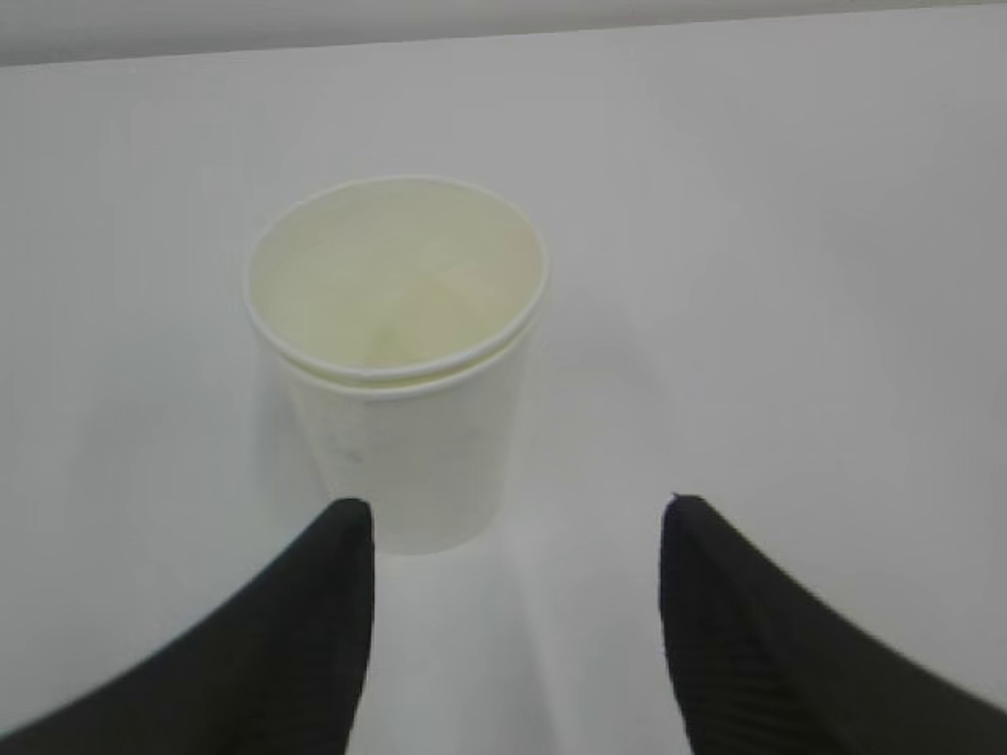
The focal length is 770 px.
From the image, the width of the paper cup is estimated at 2.4 inches.
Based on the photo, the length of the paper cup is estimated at 3.8 inches.
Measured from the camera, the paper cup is 8.7 inches away.
